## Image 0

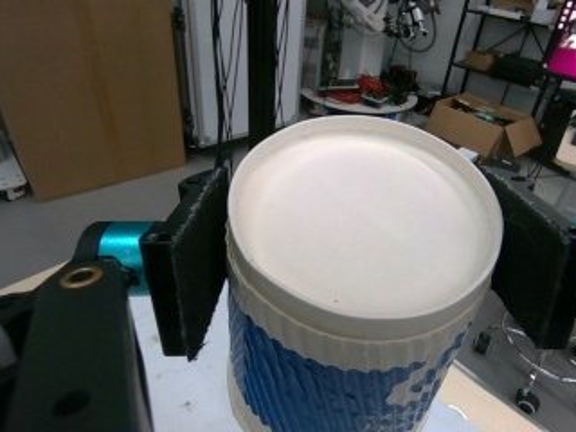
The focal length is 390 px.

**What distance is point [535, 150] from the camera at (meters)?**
2.52 m

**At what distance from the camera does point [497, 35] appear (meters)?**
2.75 m

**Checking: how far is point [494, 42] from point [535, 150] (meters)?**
0.91 m

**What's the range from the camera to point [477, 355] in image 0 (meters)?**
1.33 m

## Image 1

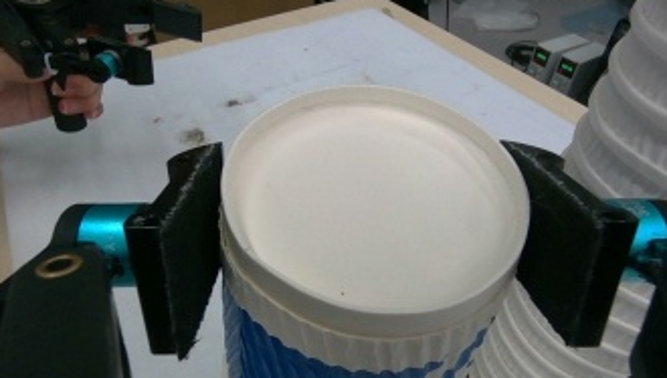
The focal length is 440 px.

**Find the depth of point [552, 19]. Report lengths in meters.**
2.25 m

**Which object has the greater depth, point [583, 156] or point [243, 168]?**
point [583, 156]

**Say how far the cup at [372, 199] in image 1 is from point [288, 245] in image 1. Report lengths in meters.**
0.02 m

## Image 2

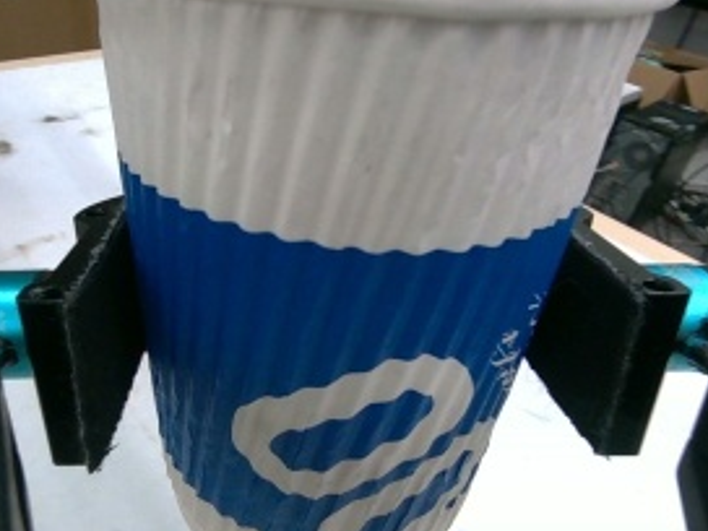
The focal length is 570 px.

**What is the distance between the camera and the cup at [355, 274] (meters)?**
0.06 m

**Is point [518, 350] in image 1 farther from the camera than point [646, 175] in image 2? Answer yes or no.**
no

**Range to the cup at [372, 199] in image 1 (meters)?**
0.09 m

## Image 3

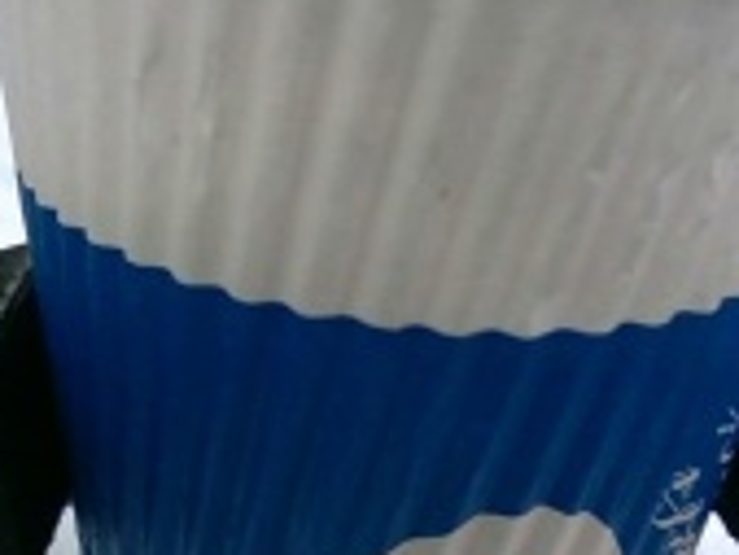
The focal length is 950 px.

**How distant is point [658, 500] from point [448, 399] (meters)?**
0.02 m

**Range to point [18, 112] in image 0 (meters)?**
1.69 m

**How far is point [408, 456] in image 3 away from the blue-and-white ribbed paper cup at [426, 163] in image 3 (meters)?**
0.02 m

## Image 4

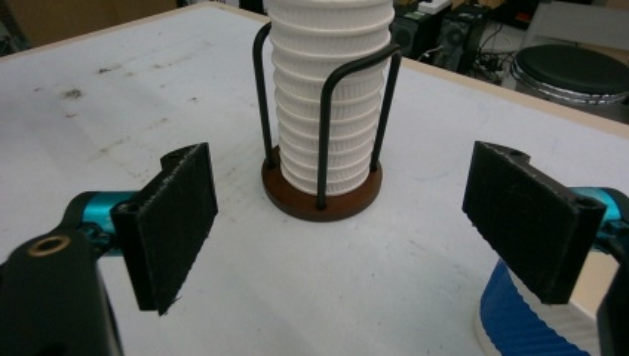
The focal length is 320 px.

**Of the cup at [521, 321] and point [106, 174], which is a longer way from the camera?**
point [106, 174]

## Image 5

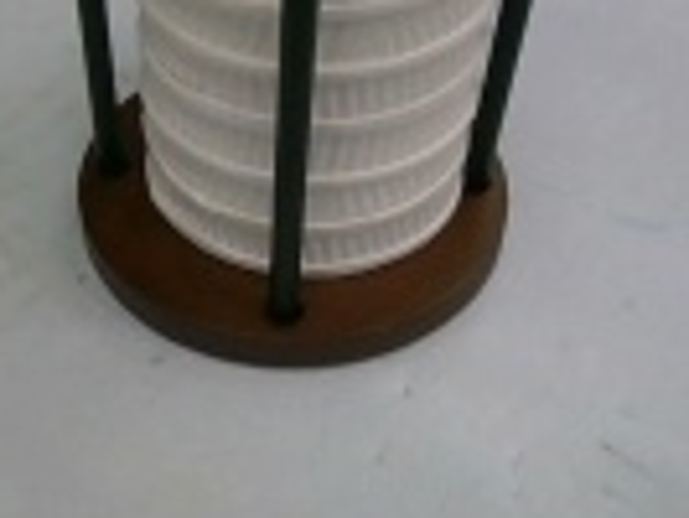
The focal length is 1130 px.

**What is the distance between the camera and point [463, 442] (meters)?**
0.24 m

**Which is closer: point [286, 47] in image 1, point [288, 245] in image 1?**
point [288, 245] in image 1

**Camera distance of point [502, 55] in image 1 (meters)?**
1.95 m

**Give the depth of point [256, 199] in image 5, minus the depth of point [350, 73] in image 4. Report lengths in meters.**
0.06 m

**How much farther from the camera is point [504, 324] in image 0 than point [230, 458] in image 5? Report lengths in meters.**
1.17 m

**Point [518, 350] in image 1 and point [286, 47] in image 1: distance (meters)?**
0.47 m

